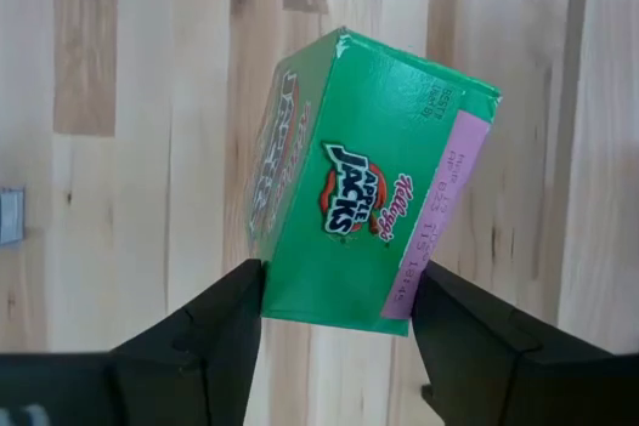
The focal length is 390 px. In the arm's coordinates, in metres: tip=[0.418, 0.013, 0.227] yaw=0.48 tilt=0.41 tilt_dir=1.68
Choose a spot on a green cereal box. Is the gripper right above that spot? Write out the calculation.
Green cereal box: at (365, 196)
Where the gripper would land: (332, 277)
Error right in the image ≈ 0.004 m
Error up in the image ≈ 0.021 m
Image right, in the arm's axes = (cos(yaw), sin(yaw)) = (cos(0.48), sin(0.48)) = (0.887, 0.462)
Image up, in the arm's axes = (-sin(yaw), cos(yaw)) = (-0.462, 0.887)
Move = error right × image right + error up × image up = 0.004 × (0.887, 0.462) + 0.021 × (-0.462, 0.887) = (-0.006, 0.020) m
Target = tip + move = (0.418, 0.013) + (-0.006, 0.020) = (0.412, 0.033) m
Distance to move = √((-0.006)² + 0.020²) = 0.021 m
Lined up (within 0.02 m)? 0.021 ≥ 0.02, so no
